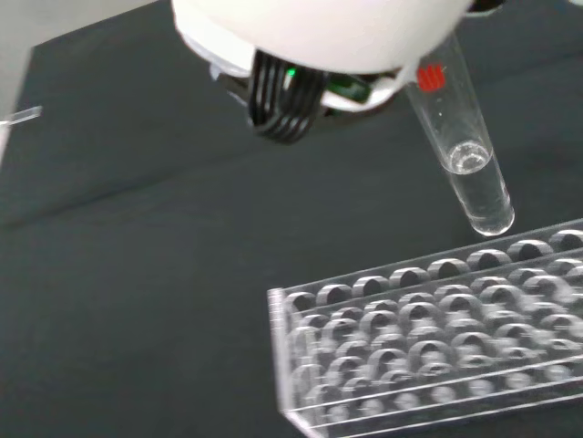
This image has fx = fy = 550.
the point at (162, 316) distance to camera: 469 mm
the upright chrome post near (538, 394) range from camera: upright chrome post not visible
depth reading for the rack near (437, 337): 378 mm
